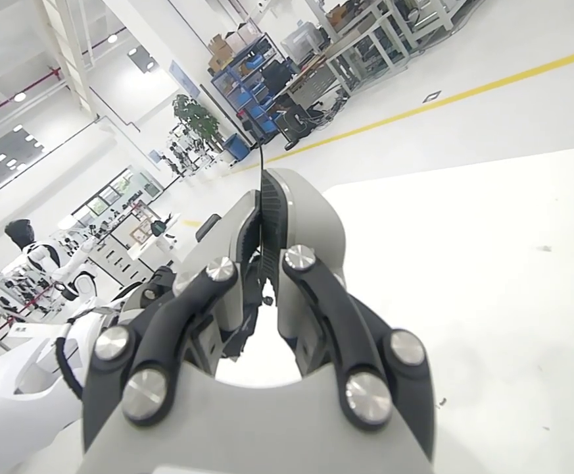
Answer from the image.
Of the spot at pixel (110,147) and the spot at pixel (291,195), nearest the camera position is the spot at pixel (291,195).
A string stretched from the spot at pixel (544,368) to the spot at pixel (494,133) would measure 1.75 metres.
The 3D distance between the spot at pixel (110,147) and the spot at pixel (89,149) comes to 0.42 metres.
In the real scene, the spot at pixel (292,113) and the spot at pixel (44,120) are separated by 5.38 metres, point to point.
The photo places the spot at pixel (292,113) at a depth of 3.88 metres.
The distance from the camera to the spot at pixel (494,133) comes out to 1.64 metres.
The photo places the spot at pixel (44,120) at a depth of 5.32 metres.
